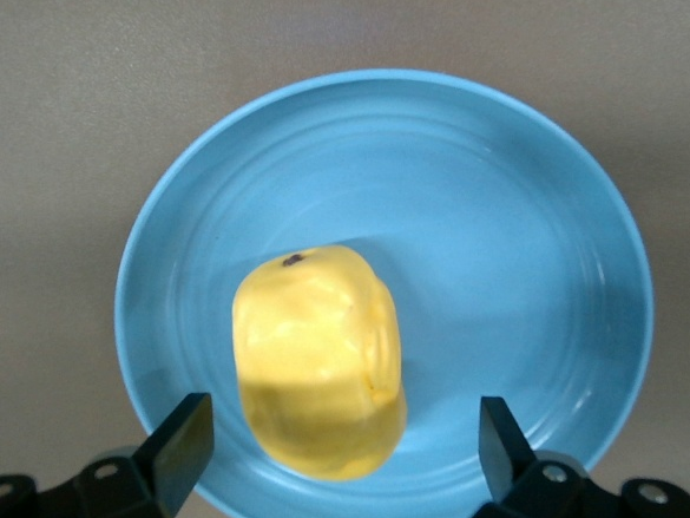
camera range to the plate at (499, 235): 18 cm
the plate lateral offset from jaws: right: 6 cm
TCP vertical move in camera frame for the plate: up
